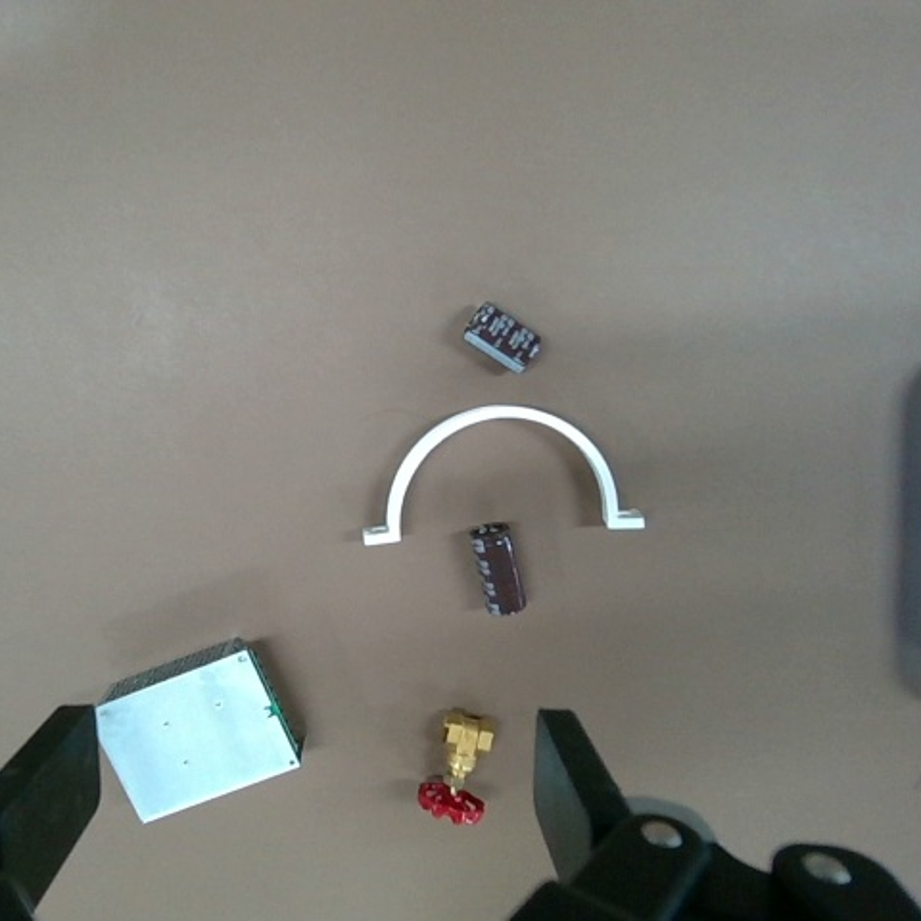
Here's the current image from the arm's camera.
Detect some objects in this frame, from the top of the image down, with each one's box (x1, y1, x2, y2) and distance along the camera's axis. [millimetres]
black cylindrical capacitor: [470, 522, 526, 616], 526 mm
silver metal box: [96, 639, 301, 823], 539 mm
brass valve: [443, 710, 495, 791], 555 mm

